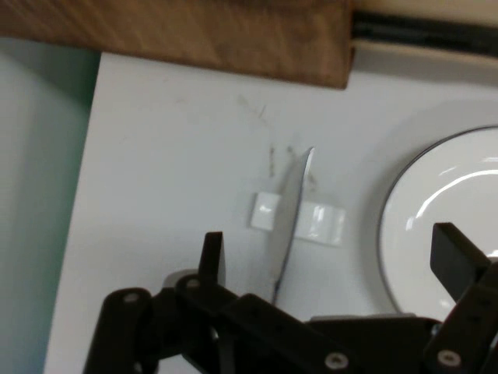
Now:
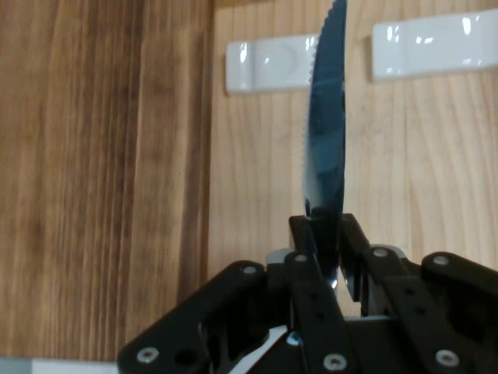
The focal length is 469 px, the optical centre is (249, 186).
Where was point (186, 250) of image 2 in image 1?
out of view
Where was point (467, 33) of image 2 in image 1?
out of view
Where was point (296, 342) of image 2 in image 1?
on the gripper
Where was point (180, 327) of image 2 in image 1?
on the gripper
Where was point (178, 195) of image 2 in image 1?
out of view
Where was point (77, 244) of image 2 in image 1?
out of view
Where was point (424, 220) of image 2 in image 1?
out of view
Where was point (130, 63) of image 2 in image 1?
out of view
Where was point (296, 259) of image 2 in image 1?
on the gripper
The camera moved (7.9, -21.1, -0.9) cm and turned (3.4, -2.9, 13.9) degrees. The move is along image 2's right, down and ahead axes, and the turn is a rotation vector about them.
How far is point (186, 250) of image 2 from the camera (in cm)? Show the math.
Match in image 1: out of view, so can't triangulate
Estimated depth ≈ 30.0 cm
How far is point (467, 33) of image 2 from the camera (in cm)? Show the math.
Match in image 1: out of view, so can't triangulate
Estimated depth ≈ 36.8 cm
